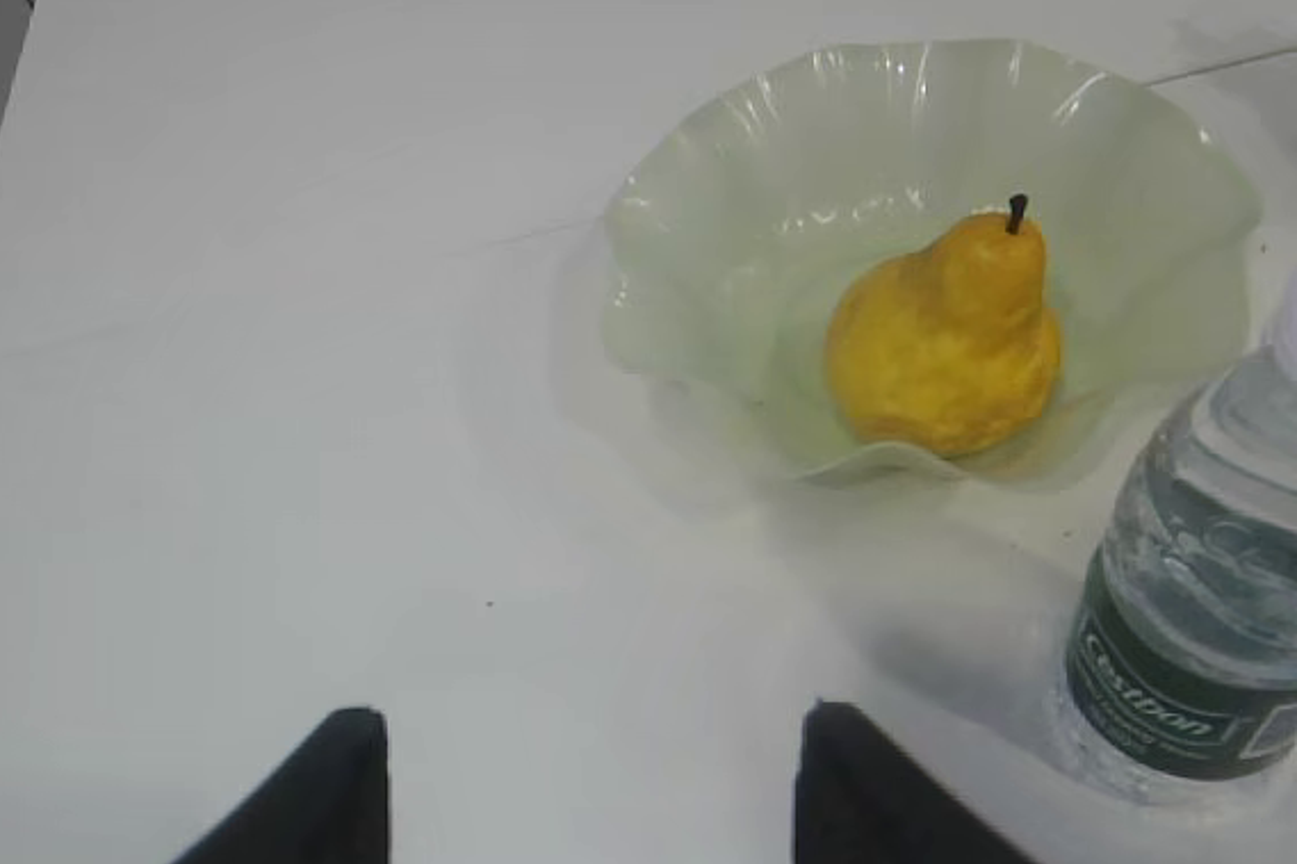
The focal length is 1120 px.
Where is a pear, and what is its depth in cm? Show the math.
Position in the image: (947, 347)
Edge pixels: (907, 254), (1001, 441)
Size in pixels = sqrt((1001 - 907)**2 + (441 - 254)**2) = 209 px
True size ~ 6.8 cm
Depth = focal length * true size / size in pixels = 1120 * 6.8 / 209 = 36.4 cm
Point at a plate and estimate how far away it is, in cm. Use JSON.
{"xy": [684, 229], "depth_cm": 43.9}
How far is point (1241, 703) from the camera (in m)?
0.252
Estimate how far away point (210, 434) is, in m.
0.466
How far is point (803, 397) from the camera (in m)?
0.419
